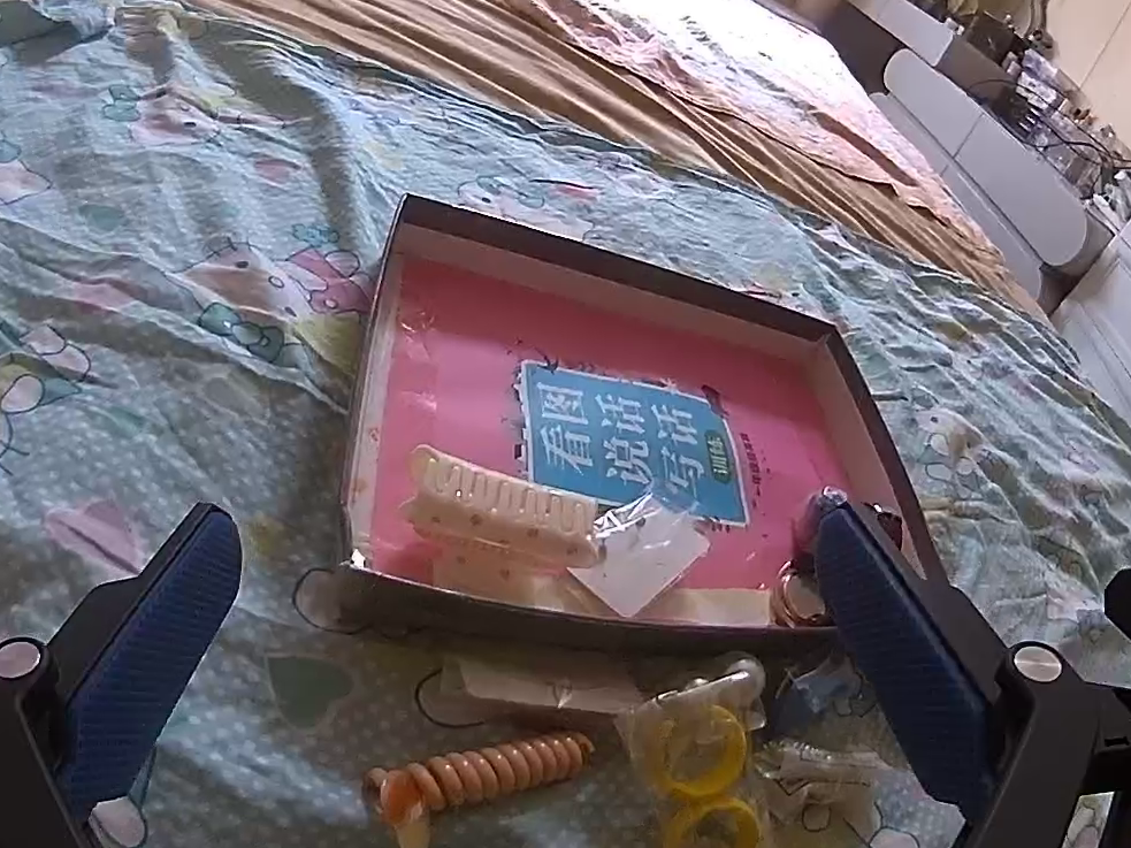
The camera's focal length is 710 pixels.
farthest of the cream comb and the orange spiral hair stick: cream comb
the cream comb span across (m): 0.027
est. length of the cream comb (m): 0.070
